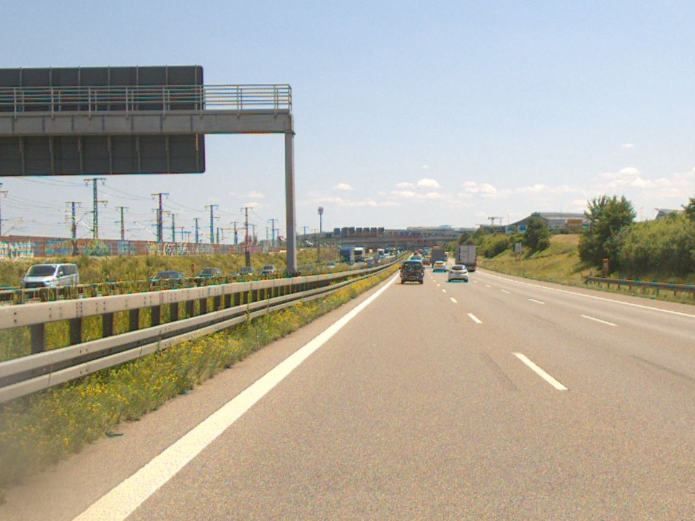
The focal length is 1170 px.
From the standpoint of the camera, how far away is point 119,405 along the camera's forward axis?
452 inches

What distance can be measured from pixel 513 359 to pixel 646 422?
8028mm

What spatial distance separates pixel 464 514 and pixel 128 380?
629 cm

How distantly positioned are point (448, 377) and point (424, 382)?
0.99 meters

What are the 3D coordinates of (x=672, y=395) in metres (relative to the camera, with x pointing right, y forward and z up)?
(4.05, 14.29, -1.61)

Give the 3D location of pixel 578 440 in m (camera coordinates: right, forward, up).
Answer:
(2.11, 10.53, -1.57)

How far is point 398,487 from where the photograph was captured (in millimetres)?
8285

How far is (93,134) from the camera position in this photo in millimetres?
48310

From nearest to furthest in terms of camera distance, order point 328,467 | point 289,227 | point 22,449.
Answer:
point 22,449
point 328,467
point 289,227

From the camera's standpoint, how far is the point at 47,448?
8764 mm

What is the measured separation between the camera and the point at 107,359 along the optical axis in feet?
41.8

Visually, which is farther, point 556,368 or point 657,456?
point 556,368

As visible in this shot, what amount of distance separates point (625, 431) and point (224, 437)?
3834 millimetres

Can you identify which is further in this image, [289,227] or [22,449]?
[289,227]

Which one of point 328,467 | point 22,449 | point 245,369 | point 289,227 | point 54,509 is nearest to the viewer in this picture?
point 54,509

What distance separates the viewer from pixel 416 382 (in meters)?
15.8

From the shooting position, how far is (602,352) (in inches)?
857

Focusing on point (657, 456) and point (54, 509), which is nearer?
point (54, 509)

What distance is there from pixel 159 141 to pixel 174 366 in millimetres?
36961

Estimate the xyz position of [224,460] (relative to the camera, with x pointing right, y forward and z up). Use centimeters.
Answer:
(-97, 940, -153)

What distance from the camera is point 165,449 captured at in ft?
32.7

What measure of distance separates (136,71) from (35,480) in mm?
42395

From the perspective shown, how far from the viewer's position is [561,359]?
779 inches
